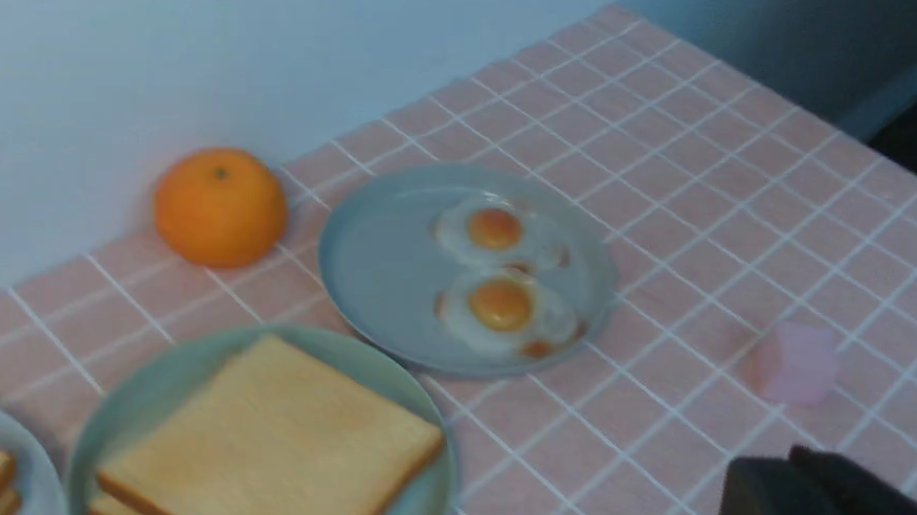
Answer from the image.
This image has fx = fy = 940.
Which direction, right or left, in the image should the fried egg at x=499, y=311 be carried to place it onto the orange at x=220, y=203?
left

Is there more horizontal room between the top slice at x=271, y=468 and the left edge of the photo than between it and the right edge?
no

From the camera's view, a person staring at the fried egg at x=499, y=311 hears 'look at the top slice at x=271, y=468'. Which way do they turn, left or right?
left

